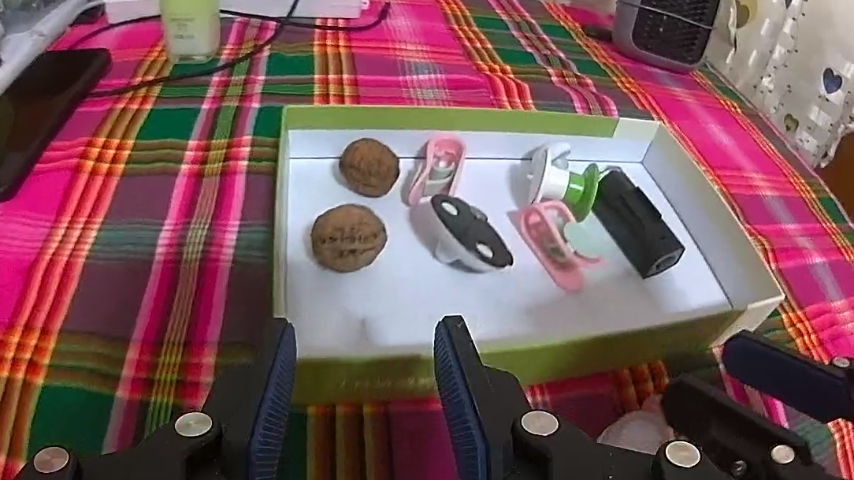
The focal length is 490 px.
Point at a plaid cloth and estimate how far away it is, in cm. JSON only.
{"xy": [77, 313], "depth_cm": 18.4}
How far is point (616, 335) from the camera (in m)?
0.156
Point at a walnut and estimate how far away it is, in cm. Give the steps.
Pixel: (348, 235)
Endpoints: (311, 238), (386, 238)
Apparent size = 386 - 311 = 75 px
Real size ≈ 3.1 cm
Depth = focal length · real size / apparent size = 490 · 3.1 / 75 = 20.3 cm
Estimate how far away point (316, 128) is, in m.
0.254
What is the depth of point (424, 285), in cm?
21.0
